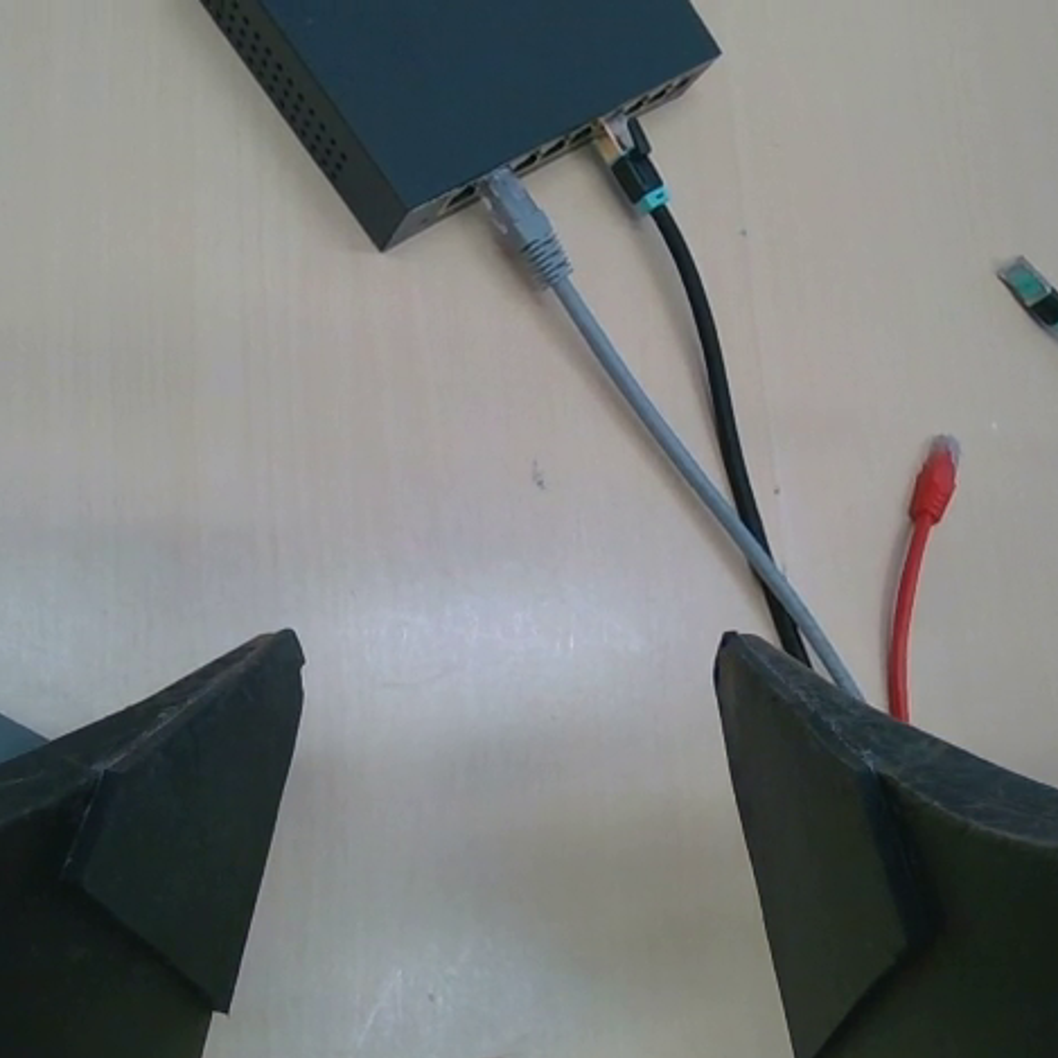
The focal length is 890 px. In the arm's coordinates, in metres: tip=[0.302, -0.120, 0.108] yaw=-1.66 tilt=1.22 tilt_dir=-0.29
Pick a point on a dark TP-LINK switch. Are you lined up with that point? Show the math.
Dark TP-LINK switch: at (409, 95)
Going straight down, the gripper lands at: (348, 709)
Gap right in the picture ≈ -0.001 m
Gap up in the picture ≈ 0.171 m
Picture right, in the arm's axes = (cos(yaw), sin(yaw)) = (cos(-1.66), sin(-1.66)) = (-0.089, -0.996)
Picture up, in the arm's axes = (-sin(yaw), cos(yaw)) = (0.996, -0.089)
Move = gap right * picture right + gap up * picture up = -0.001 * (-0.089, -0.996) + 0.171 * (0.996, -0.089) = (0.170, -0.014) m
Target = tip + move = (0.302, -0.120) + (0.170, -0.014) = (0.472, -0.134) m
Length of the move = sqrt(0.170^2 + (-0.014)^2) = 0.171 m
Lined up (within 0.02 m)? 0.171 >= 0.02, so no
